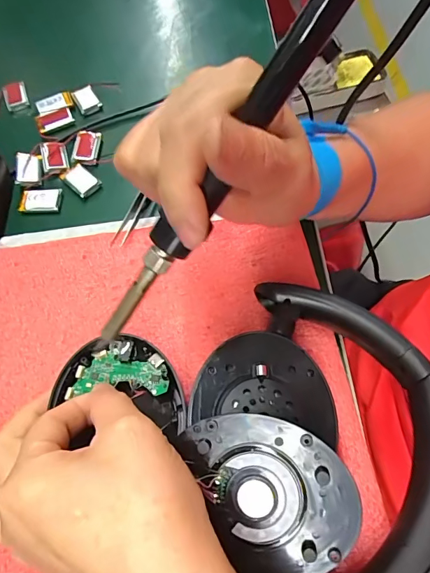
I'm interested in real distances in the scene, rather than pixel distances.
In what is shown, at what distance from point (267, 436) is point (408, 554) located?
0.08m

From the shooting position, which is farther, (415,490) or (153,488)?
(415,490)

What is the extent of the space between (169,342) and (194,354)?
18 millimetres

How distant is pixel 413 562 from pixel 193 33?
45.8cm

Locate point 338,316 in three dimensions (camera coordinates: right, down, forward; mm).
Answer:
(69, 18, 233)

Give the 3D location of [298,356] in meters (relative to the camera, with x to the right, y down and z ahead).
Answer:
(0.044, 0.038, 0.217)

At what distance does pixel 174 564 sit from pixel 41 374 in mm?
154

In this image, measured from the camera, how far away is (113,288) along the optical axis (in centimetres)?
27.4

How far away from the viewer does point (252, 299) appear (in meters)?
0.26

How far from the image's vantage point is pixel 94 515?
0.14 meters

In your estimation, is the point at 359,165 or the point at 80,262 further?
the point at 80,262

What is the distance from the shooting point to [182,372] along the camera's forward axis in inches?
9.58

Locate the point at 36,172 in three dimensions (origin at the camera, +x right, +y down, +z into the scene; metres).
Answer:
(-0.144, -0.091, 0.330)

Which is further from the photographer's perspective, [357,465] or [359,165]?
[359,165]

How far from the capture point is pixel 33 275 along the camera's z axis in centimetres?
28.2

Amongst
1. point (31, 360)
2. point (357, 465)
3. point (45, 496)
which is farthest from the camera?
point (31, 360)

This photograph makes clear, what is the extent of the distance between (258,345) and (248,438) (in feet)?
0.17

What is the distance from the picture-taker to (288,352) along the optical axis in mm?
218

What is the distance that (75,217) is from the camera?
0.32 metres

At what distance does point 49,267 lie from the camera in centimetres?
28.4

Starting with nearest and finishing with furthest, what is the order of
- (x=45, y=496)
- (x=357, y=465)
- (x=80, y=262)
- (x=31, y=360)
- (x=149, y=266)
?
(x=45, y=496) < (x=149, y=266) < (x=357, y=465) < (x=31, y=360) < (x=80, y=262)

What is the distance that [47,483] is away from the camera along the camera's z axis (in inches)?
5.73

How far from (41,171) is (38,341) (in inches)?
5.89
